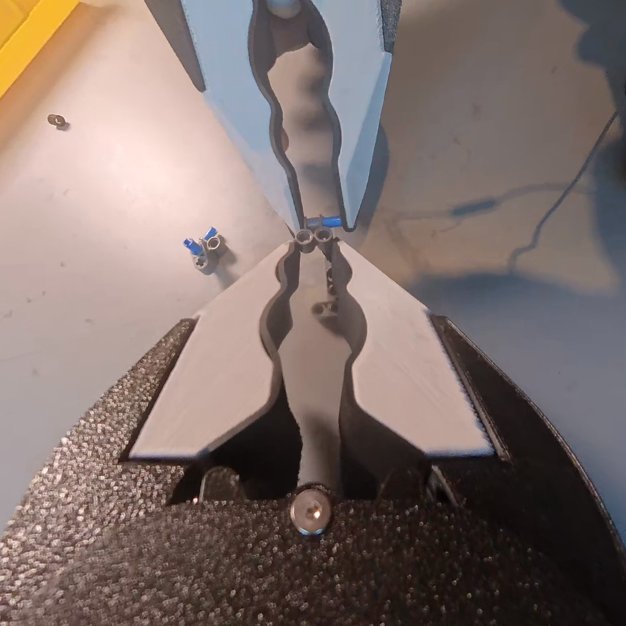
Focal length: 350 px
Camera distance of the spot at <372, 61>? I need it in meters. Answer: 0.118
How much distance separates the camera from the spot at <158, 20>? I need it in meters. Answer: 0.116
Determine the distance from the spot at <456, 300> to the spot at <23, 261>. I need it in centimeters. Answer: 25.4
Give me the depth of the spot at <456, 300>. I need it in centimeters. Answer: 15.1
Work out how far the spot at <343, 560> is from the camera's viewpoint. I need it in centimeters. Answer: 5.0
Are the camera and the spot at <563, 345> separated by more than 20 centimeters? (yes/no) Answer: No
